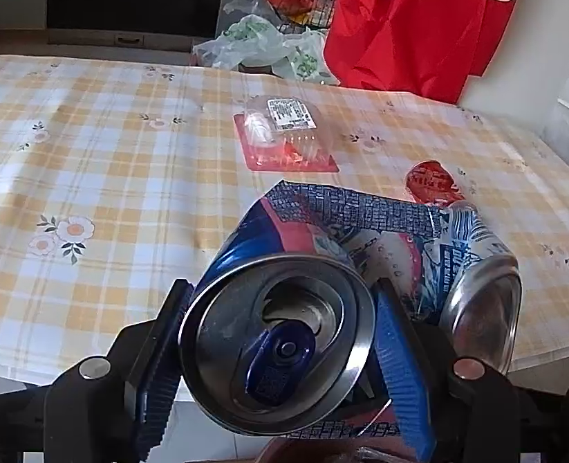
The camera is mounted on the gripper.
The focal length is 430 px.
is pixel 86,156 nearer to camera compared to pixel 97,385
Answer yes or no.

No.

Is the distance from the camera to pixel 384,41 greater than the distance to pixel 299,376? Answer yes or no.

Yes.

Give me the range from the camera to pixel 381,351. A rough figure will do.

4 in.

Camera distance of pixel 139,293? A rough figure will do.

14 in.

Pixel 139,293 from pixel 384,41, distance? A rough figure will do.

25 in.

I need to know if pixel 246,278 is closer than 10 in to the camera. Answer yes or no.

Yes.

